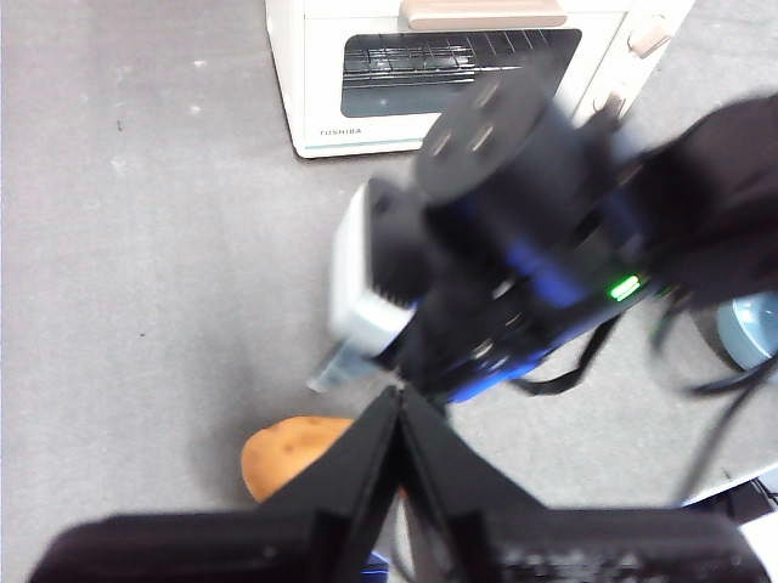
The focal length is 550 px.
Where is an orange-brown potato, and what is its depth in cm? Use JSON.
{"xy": [285, 448], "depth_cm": 35.2}
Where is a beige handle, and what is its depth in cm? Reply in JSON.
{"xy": [466, 18], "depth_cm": 42.2}
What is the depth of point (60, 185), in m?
0.51
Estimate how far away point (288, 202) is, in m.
0.54
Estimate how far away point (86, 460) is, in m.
0.40
